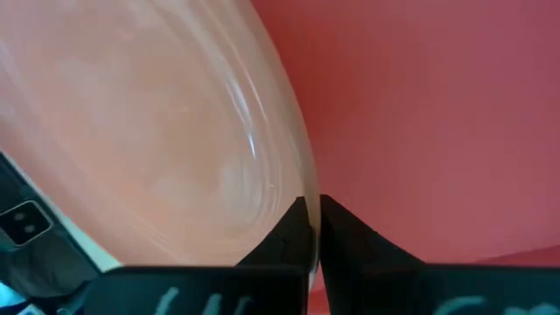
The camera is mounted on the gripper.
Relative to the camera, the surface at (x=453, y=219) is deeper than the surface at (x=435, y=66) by 1.6 inches.
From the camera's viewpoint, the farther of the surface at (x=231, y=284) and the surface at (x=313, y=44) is the surface at (x=313, y=44).
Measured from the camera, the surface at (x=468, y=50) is 7.4 inches away.
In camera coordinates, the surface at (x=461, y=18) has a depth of 7.1 inches.
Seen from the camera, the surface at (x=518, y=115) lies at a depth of 7.7 inches.
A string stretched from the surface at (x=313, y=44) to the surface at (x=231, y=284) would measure 7.9 inches.
